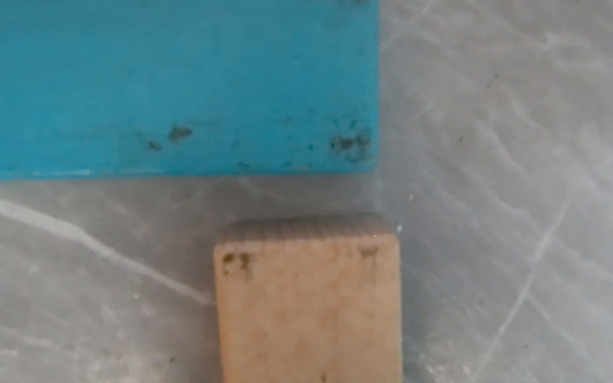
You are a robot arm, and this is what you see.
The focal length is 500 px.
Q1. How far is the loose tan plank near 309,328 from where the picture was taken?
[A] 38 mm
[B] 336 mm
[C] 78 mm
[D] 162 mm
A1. C

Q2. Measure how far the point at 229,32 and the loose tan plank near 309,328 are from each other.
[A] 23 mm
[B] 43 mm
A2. B

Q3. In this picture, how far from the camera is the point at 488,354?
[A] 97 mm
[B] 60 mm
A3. A

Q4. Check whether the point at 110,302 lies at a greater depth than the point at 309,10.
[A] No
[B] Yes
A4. B

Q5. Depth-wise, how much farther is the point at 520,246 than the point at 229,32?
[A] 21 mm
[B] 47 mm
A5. A

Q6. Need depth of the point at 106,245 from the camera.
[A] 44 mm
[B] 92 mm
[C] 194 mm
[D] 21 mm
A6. B

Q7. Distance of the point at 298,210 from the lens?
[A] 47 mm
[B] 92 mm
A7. B

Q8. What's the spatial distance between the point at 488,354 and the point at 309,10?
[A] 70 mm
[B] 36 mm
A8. A

